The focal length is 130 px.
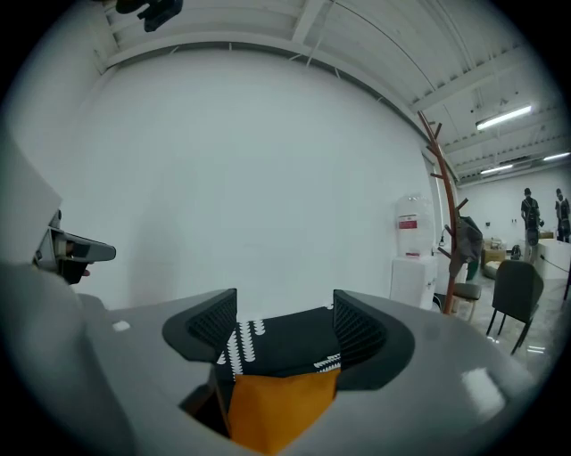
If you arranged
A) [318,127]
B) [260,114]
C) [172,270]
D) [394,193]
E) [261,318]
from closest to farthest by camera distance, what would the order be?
[172,270] < [261,318] < [260,114] < [318,127] < [394,193]

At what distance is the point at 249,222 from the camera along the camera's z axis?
0.589 m

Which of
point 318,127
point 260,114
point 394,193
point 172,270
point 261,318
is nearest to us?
point 172,270

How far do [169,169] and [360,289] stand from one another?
1.262 meters

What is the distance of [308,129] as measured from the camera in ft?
2.382

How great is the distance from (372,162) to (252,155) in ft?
2.893

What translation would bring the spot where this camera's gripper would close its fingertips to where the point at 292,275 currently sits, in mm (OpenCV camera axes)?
(32, 188, 525)

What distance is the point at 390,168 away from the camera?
957mm

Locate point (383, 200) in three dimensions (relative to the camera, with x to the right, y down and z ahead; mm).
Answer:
(723, -193, 879)

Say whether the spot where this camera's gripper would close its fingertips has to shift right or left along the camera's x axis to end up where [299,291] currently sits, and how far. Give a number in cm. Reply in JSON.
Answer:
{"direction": "right", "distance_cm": 6.8}

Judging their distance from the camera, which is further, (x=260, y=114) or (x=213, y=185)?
(x=260, y=114)

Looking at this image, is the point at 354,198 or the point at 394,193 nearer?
the point at 354,198

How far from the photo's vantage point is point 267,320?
0.561 m

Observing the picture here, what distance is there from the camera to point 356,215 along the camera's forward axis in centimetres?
78.1

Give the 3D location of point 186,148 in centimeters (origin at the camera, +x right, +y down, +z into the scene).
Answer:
(-49.7, -38.5, 51.3)

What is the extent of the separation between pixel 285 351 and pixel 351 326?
0.678 metres

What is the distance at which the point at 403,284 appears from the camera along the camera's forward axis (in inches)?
30.06

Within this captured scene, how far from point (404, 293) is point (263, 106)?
5.241 feet

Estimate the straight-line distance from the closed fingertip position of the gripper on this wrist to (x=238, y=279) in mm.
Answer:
529

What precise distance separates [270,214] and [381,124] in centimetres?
150.4

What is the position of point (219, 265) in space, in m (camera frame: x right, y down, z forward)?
(-0.292, 0.173, 0.538)

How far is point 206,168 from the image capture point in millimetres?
543

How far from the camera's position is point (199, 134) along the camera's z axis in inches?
21.10

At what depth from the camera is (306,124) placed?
72.7 cm

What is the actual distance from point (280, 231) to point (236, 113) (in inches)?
27.90

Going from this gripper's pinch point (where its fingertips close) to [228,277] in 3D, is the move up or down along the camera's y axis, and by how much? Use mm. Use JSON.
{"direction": "down", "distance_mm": 173}

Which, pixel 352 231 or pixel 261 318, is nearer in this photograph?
pixel 261 318
